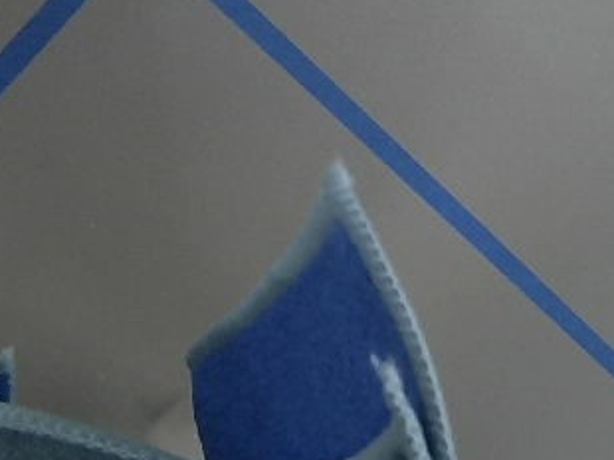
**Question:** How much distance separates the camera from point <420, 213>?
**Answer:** Close to 16.0 in.

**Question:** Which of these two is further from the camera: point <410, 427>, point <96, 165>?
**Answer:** Point <96, 165>.

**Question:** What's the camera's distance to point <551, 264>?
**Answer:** I'd say 17.2 in.

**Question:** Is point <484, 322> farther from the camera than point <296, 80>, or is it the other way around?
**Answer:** The more distant is point <484, 322>.

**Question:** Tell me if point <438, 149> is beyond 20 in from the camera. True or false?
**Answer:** false

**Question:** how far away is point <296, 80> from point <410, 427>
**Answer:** It comes to 8.2 in.

